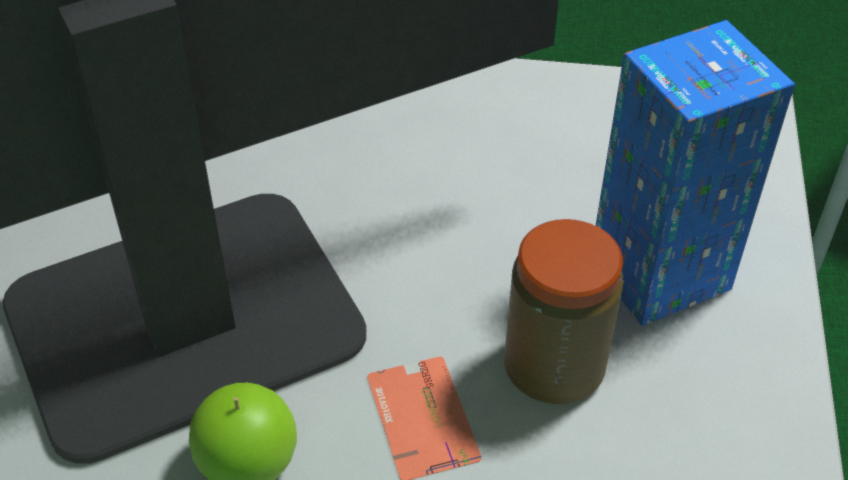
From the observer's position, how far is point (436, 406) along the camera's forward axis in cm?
77.7

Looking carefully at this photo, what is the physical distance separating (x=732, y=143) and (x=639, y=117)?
0.06m

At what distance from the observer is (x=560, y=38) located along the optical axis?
7.923ft

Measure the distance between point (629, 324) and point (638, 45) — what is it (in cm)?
166.6

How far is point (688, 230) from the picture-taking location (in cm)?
76.4

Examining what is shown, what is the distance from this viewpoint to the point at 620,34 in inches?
95.46

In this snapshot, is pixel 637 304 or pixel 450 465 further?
pixel 637 304

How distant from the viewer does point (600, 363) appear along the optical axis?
0.76 m

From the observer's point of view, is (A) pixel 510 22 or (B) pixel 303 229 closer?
(A) pixel 510 22

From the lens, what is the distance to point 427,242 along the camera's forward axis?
0.88 meters

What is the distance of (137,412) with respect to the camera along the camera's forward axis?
29.99 inches

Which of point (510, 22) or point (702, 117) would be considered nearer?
point (702, 117)

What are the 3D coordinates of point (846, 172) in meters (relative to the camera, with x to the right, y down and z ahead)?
(0.648, -0.104, 1.814)

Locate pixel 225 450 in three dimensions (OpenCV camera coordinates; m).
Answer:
(-0.117, 0.124, 0.695)

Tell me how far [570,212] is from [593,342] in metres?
0.19

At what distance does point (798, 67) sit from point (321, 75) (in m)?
1.84

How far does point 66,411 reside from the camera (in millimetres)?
762

